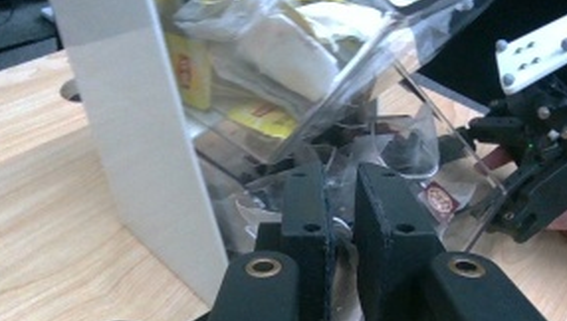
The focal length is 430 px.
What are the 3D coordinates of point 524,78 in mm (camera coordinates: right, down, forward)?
(134, -46, 237)

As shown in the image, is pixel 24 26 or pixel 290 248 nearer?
pixel 290 248

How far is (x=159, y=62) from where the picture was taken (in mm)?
160

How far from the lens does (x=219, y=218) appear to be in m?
0.200

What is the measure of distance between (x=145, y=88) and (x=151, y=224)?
0.108 metres

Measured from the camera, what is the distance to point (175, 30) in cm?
16.3

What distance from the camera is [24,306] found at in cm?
25.2

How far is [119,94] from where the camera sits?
197 millimetres

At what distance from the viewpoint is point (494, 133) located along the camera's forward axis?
1.036 feet

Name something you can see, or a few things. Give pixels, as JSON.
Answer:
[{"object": "clear sachet", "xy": [336, 246]}]

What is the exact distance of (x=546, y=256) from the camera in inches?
11.58

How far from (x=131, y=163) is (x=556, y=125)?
0.233 m

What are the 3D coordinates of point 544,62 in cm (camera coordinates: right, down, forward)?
(14.5, -5.4, 23.6)

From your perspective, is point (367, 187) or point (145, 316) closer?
point (367, 187)

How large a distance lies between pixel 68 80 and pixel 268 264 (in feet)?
1.409

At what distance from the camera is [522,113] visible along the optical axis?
254 mm

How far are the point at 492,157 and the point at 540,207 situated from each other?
0.257 feet
